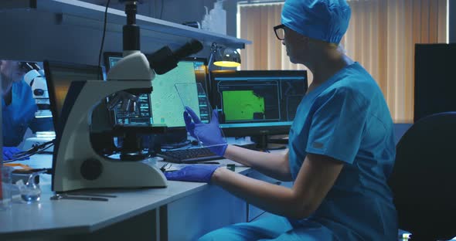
[request] If I'm looking through this camera, how far away is the microscope @ 40,102? Tell me briefly.
[reply] 3.18 m from the camera.
[request] What is the real-world size of the microscope @ 40,102 at its longest? Tell me briefly.
[reply] close to 0.41 m
[request] What is the true 3D distance from the microscope @ 40,102 to the computer monitor @ 167,97? Tell me briefly.
[reply] Around 0.59 m.
[request] how far the keyboard @ 188,155 from the blue latex glove @ 193,173
Tell me briefly.
[reply] It's about 0.43 m.
